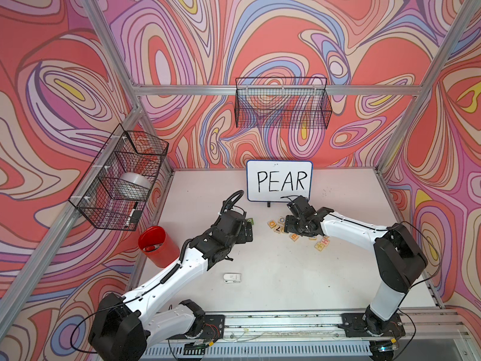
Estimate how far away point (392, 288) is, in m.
0.505
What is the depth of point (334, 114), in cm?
102.3
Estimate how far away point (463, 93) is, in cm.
74.1
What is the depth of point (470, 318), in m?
0.721
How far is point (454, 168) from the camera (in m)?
0.776
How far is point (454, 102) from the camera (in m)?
0.773
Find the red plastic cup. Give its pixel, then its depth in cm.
(154, 241), 80.4 cm
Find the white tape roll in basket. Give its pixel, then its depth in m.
(139, 186), 0.713 m
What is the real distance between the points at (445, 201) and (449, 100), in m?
0.367
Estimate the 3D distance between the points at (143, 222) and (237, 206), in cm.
57.0
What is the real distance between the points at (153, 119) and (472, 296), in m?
1.401
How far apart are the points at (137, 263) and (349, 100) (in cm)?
116.3
